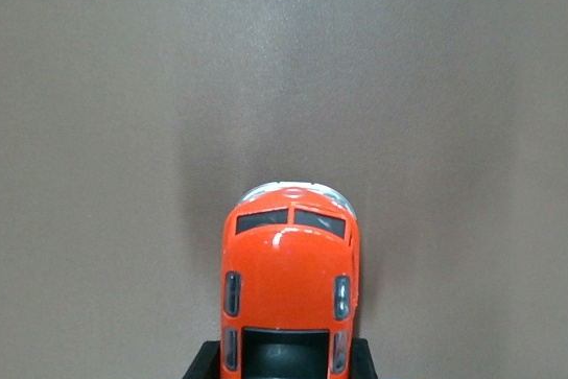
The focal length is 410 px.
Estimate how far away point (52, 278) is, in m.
0.177
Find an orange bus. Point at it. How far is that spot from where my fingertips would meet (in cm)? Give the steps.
Where the fingertips would meet: at (285, 361), depth ≈ 16.4 cm
Orange bus: at (290, 242), depth ≈ 12.7 cm
Forward = object depth - fingertip depth = 12.7 - 16.4 = -3.7 cm
Right of the fingertips ≈ 0.4 cm
Down from the fingertips ≈ -5.1 cm
Straight-line distance = √(forward² + right² + down²) = √((-3.7)² + 0.4² + (-5.1)²) = 6.3 cm
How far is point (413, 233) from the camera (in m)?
0.172
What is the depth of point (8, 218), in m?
0.175
